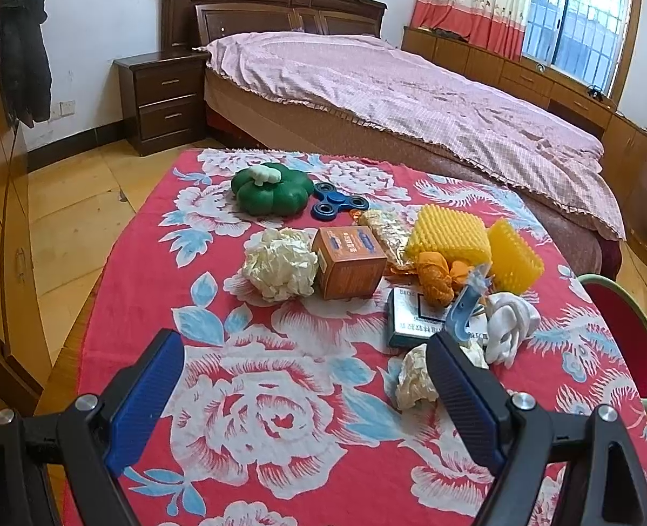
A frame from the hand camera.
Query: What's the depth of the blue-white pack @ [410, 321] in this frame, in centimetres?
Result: Roughly 25.4 centimetres from the viewpoint.
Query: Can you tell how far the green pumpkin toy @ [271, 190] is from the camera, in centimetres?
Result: Its depth is about 35.0 centimetres.
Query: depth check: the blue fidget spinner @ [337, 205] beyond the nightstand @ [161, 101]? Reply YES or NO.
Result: NO
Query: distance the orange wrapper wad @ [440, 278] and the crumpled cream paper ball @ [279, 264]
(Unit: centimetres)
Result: I'd say 12.8 centimetres.
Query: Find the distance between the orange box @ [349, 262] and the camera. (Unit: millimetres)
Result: Around 258 millimetres.
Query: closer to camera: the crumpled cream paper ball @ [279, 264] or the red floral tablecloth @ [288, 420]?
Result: That would be the red floral tablecloth.
